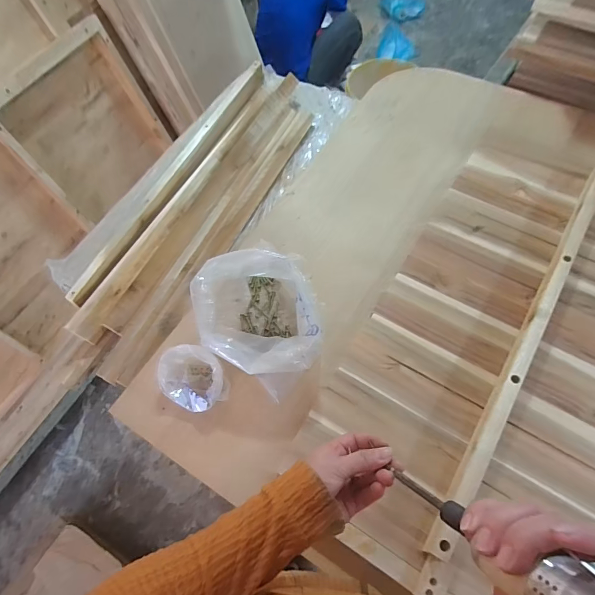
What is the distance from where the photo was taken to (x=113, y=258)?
2.412ft

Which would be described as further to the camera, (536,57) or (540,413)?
(536,57)

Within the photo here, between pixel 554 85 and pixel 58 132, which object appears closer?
pixel 554 85

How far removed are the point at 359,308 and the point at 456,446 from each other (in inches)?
10.13

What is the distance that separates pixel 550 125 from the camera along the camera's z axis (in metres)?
0.873

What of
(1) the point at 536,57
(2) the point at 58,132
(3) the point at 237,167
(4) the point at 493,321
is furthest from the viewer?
(2) the point at 58,132

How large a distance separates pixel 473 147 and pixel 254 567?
86.1cm

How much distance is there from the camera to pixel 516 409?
56.8 cm

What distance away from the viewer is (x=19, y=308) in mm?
1136

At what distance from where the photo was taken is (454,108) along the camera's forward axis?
92.5cm

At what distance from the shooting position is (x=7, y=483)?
3.579ft

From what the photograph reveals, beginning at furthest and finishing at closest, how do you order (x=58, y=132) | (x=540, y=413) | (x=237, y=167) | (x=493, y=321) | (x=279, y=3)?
(x=279, y=3), (x=58, y=132), (x=237, y=167), (x=493, y=321), (x=540, y=413)

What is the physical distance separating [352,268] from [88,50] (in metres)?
1.100

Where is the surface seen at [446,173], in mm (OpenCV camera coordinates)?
(295, -246, 821)

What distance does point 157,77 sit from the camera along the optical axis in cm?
130.3

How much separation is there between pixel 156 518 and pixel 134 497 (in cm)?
10.2

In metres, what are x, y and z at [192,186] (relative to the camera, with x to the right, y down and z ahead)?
(-0.227, -0.233, 0.822)

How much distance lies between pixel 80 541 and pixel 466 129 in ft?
4.733

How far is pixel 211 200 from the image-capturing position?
0.814m

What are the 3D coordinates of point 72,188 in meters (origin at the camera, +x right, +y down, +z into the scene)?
(-0.714, -0.341, 1.191)

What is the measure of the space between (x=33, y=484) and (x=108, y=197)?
1.009 meters

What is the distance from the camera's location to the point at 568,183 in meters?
0.785

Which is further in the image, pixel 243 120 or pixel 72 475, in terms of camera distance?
pixel 72 475
